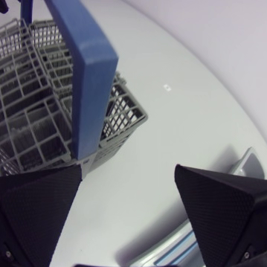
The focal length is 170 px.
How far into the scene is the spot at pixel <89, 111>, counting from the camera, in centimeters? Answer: 8.5 cm
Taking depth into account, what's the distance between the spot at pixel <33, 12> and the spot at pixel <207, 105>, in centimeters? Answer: 62.1 cm
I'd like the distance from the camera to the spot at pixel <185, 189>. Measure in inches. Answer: 3.6 in
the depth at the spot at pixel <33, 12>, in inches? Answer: 15.0 in
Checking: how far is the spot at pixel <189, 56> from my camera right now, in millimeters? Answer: 527 mm
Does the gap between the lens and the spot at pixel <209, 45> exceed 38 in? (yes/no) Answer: no
